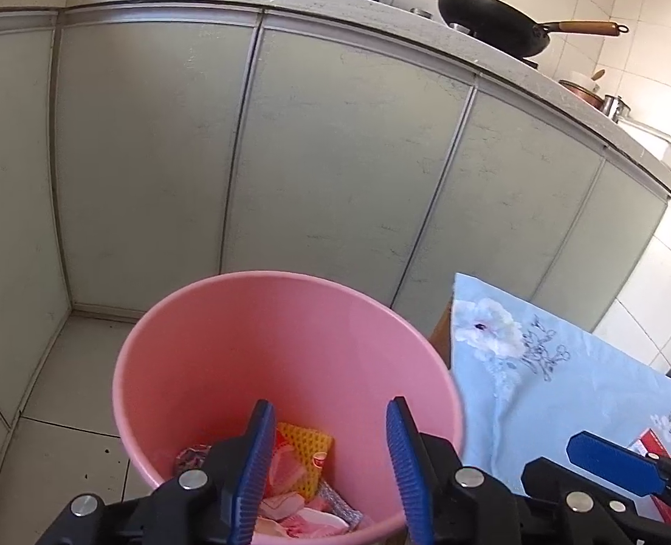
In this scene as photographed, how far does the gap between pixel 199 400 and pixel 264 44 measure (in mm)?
542

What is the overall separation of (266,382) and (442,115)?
55.7cm

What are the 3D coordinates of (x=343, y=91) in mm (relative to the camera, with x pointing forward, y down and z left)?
(593, -313, -14)

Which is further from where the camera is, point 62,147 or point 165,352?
point 62,147

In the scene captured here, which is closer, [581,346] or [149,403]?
[149,403]

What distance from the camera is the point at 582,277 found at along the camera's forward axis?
89.6 cm

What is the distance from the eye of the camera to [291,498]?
0.303 metres

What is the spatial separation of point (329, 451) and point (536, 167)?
27.52 inches

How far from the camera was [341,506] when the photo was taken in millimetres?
310

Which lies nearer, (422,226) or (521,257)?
(422,226)

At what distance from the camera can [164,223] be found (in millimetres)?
682

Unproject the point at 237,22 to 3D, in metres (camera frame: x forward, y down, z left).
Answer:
(0.500, -0.416, 0.157)

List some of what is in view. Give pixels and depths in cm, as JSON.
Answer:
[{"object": "pink bucket", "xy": [191, 341], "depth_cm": 27.4}]

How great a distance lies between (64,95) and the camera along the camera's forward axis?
49.8 cm

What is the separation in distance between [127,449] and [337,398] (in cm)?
21.5

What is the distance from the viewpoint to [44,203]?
1.851 feet

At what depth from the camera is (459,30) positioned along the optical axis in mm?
632

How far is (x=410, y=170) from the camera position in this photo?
27.15 inches
